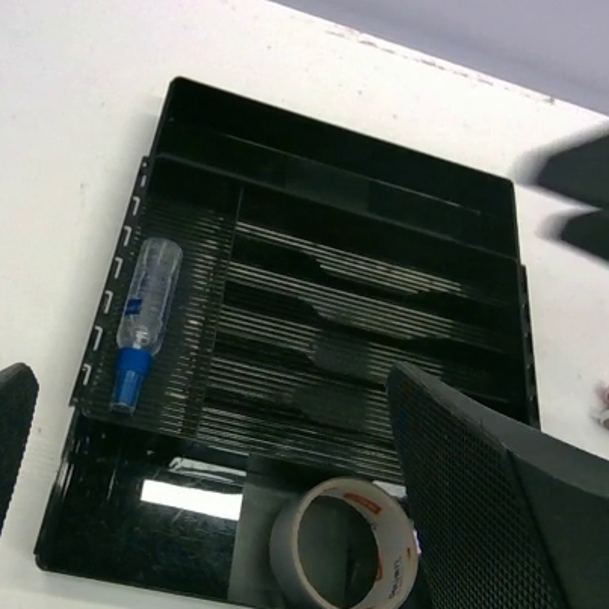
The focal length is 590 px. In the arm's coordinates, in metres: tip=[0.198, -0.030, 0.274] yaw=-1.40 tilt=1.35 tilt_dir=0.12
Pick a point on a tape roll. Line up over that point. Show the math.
Tape roll: pixel (383, 511)
Going straight down, the gripper lands at: (130, 544)
Error right in the image ≈ 0.163 m
Error up in the image ≈ 0.022 m
Image right, in the arm's axes = (cos(yaw), sin(yaw)) = (cos(-1.40), sin(-1.40)) = (0.170, -0.985)
Image up, in the arm's axes = (-sin(yaw), cos(yaw)) = (0.985, 0.170)
Move = error right × image right + error up × image up = 0.163 × (0.170, -0.985) + 0.022 × (0.985, 0.170) = (0.049, -0.157) m
Target = tip + move = (0.198, -0.030) + (0.049, -0.157) = (0.247, -0.187) m
Length of the move = √(0.049² + (-0.157)²) = 0.164 m
Already lined up (within 0.02 m)? 0.164 ≥ 0.02, so no
